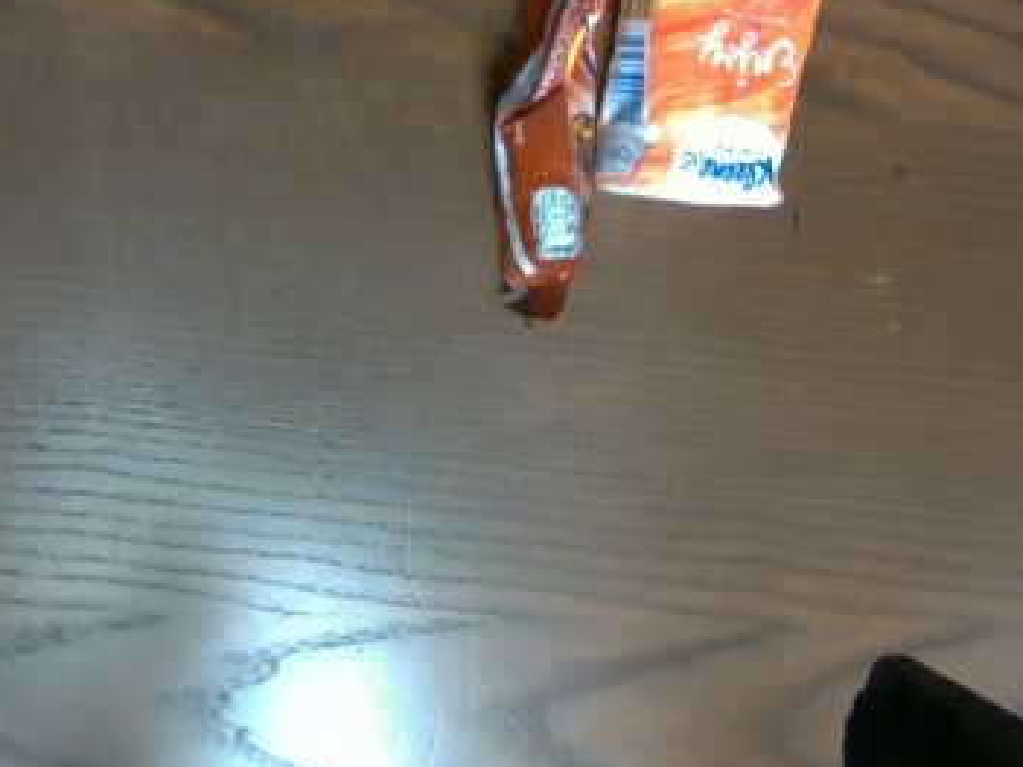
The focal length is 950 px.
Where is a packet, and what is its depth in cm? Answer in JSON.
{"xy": [721, 1], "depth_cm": 25.7}
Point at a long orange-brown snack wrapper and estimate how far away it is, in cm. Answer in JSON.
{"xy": [558, 48], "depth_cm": 25.2}
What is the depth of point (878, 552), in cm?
34.1
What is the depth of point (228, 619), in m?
0.313
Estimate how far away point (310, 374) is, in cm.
29.8
